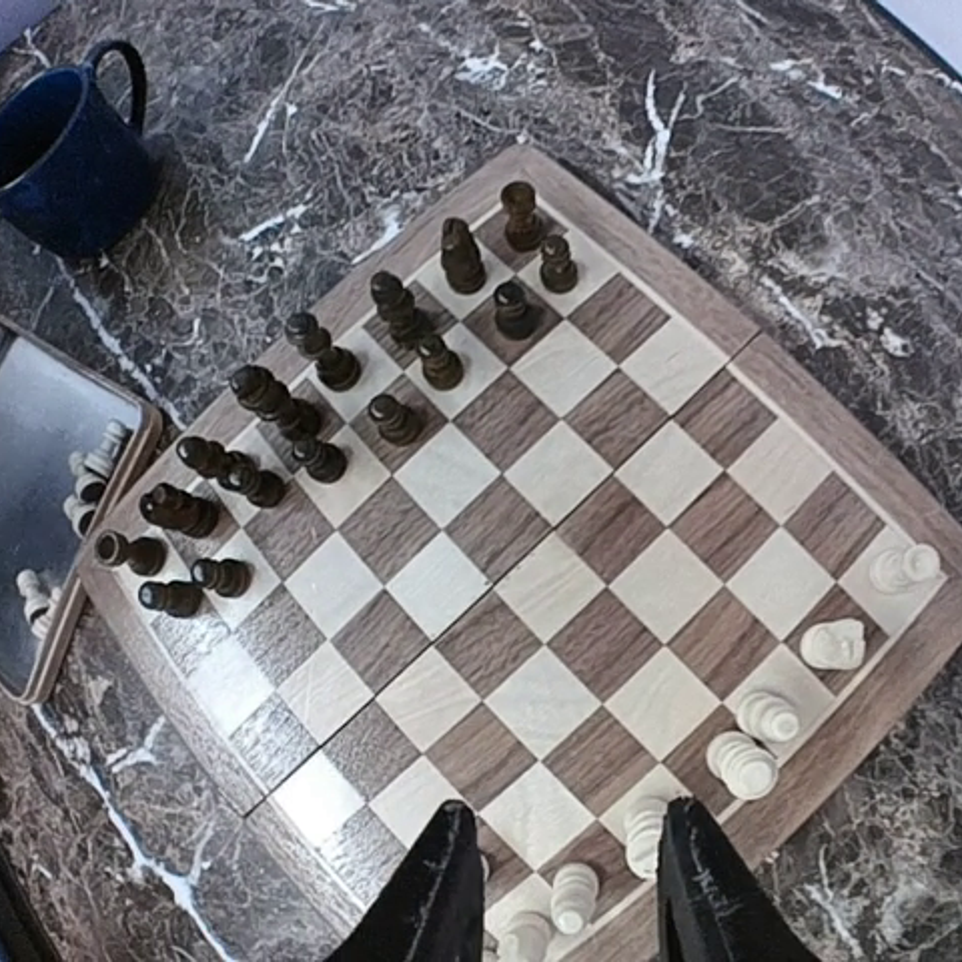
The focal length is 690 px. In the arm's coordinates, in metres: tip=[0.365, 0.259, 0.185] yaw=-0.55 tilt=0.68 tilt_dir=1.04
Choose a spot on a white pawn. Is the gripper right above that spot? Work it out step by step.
White pawn: at (740, 762)
Where the gripper would land: (580, 724)
Offset right in the picture ≈ 0.047 m
Offset up in the picture ≈ -0.008 m
Picture right, in the arm's axes = (cos(yaw), sin(yaw)) = (cos(-0.55), sin(-0.55)) = (0.853, -0.523)
Picture up, in the arm's axes = (-sin(yaw), cos(yaw)) = (0.523, 0.853)
Move = offset right × picture right + offset up × picture up = 0.047 × (0.853, -0.523) + (-0.008) × (0.523, 0.853) = (0.036, -0.031) m
Target = tip + move = (0.365, 0.259) + (0.036, -0.031) = (0.401, 0.228) m
Length of the move = √(0.036² + (-0.031)²) = 0.048 m
Lined up (within 0.02 m)? 0.048 ≥ 0.02, so no
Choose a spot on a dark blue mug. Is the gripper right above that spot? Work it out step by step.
Dark blue mug: at (63, 169)
Where the gripper would land: (580, 724)
Offset right in the picture ≈ -0.253 m
Offset up in the picture ≈ 0.241 m
Picture right, in the arm's axes = (cos(yaw), sin(yaw)) = (cos(-0.55), sin(-0.55)) = (0.853, -0.523)
Picture up, in the arm's axes = (-sin(yaw), cos(yaw)) = (0.523, 0.853)
Move = offset right × picture right + offset up × picture up = -0.253 × (0.853, -0.523) + 0.241 × (0.523, 0.853) = (-0.090, 0.338) m
Target = tip + move = (0.365, 0.259) + (-0.090, 0.338) = (0.275, 0.597) m
Length of the move = √((-0.090)² + 0.338²) = 0.350 m
Lined up (within 0.02 m)? 0.350 ≥ 0.02, so no
